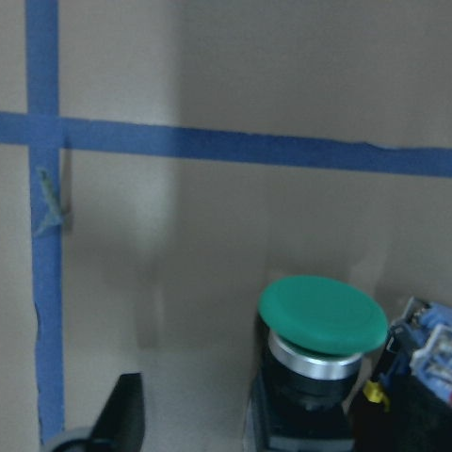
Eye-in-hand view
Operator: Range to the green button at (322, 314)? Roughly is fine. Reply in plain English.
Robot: Seen from the camera, the green button at (322, 314) lies at a depth of 0.13 metres.
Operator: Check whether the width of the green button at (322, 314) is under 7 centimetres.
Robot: yes
